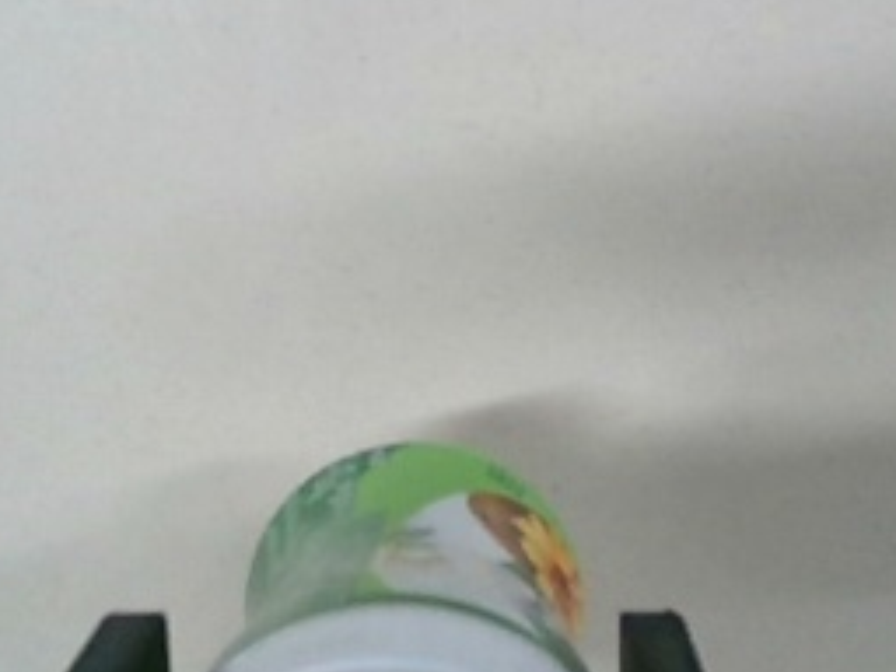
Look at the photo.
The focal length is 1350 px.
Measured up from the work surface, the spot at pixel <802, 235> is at 0 millimetres.
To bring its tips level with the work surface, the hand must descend 101 millimetres.
